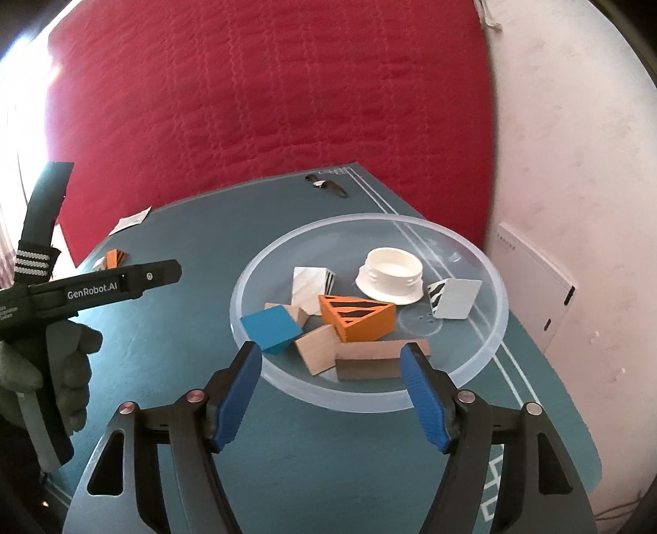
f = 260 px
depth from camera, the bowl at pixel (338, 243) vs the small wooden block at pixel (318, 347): farther
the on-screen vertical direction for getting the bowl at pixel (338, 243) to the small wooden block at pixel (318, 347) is down
